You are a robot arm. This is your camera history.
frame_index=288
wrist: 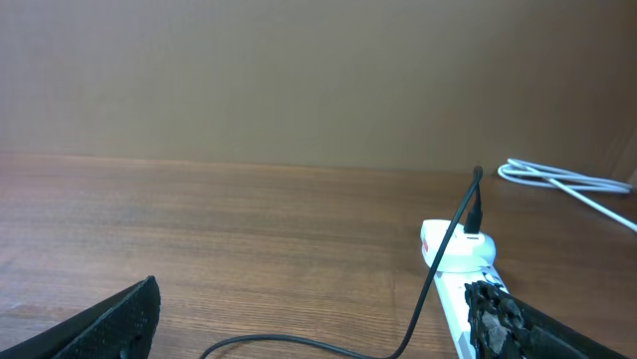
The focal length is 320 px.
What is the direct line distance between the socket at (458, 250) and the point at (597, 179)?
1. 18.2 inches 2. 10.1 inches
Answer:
1
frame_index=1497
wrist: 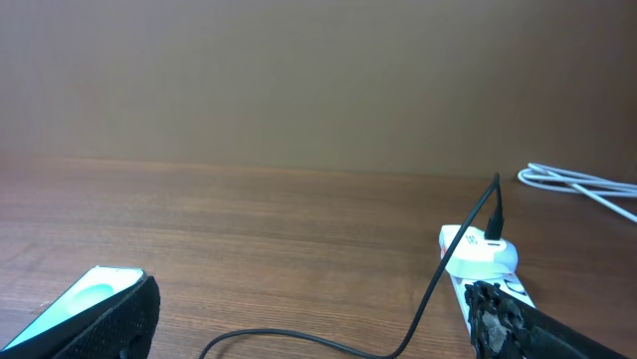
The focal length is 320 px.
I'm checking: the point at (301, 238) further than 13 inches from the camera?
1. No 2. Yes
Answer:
2
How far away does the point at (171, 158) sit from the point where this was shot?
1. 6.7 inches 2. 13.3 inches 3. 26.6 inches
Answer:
3
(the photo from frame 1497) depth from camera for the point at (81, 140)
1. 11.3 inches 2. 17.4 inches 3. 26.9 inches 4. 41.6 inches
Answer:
3
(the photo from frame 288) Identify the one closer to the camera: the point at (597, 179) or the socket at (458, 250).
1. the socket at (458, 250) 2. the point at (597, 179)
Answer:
1
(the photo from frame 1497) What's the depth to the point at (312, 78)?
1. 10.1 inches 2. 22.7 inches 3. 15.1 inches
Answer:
2
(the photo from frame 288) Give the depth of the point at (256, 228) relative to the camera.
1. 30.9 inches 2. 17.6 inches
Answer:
2
